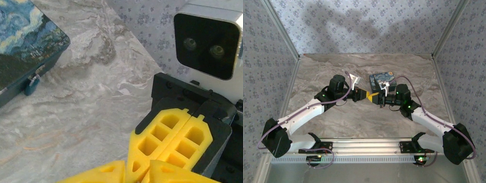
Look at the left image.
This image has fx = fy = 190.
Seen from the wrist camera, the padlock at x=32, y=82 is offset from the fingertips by 16.4 centimeters to the left.
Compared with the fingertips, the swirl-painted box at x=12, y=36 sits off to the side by 17.6 centimeters to the left.
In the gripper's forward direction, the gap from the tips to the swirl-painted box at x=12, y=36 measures 20.4 centimeters.
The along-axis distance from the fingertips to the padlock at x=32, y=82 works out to 20.5 centimeters.
